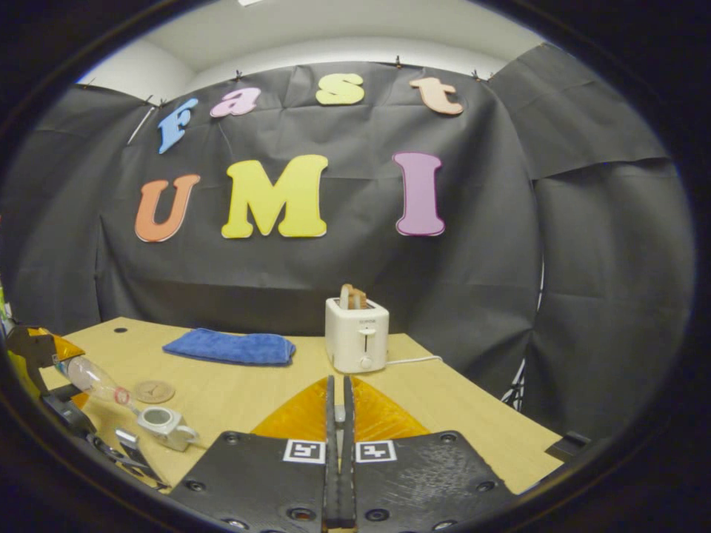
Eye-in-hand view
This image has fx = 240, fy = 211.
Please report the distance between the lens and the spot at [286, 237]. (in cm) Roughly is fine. 73 cm
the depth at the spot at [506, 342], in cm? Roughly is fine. 66 cm
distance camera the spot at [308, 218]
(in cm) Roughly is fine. 73 cm
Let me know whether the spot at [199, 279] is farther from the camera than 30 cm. yes
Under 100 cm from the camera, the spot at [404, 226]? yes
